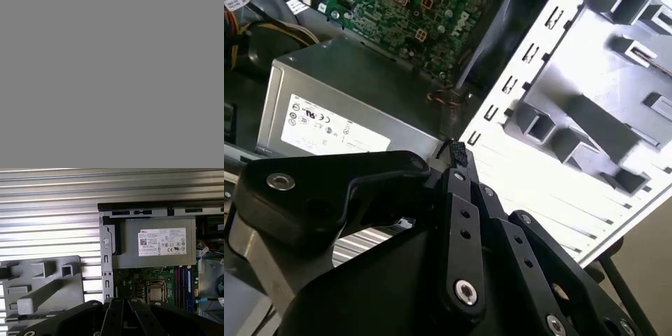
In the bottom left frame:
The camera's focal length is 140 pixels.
(1) What width must the gripper clear to close on the grey power supply at (x=157, y=243)? No need to be exact.
Solution: about 8cm
(2) wondering how long the grey power supply at (x=157, y=243) is
No need to be exact.
Solution: about 12cm
